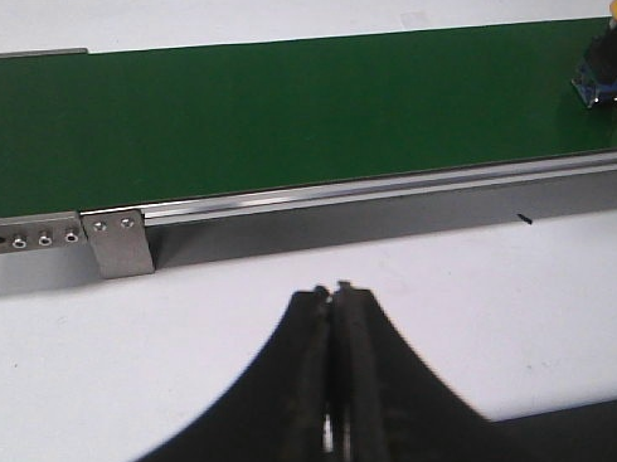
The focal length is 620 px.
(1) Please report the distance between the lens and pixel (552, 83). (Unit: millimeters) Format: JSON
Solution: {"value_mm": 458}
(2) how far away is pixel (495, 22) from pixel (78, 14)
(Unit: millimeters) Format: JSON
Solution: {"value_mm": 415}
(3) Next, the distance between pixel (571, 348) and pixel (418, 231). (Unit: millimeters) Format: JSON
Solution: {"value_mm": 129}
(4) Order pixel (78, 14) and pixel (418, 231) by distance to the camera: which is closest? Format: JSON
Solution: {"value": "pixel (418, 231)"}
